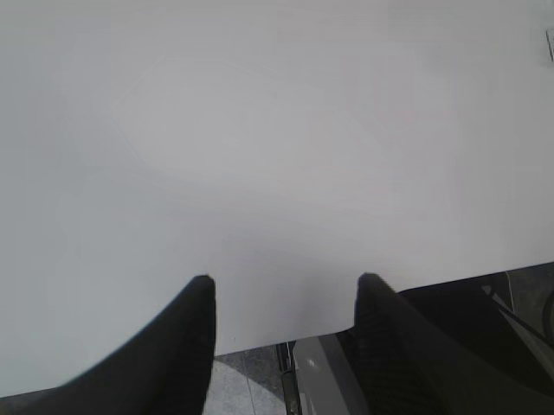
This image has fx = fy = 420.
the spot at pixel 19,290 z distance from camera (m) = 0.349
the spot at pixel 133,392 z distance from camera (m) = 0.067
the spot at pixel 370,113 z distance from camera (m) = 0.360
the spot at pixel 120,47 z distance from camera (m) = 0.351
the spot at pixel 414,236 z distance from camera (m) = 0.365
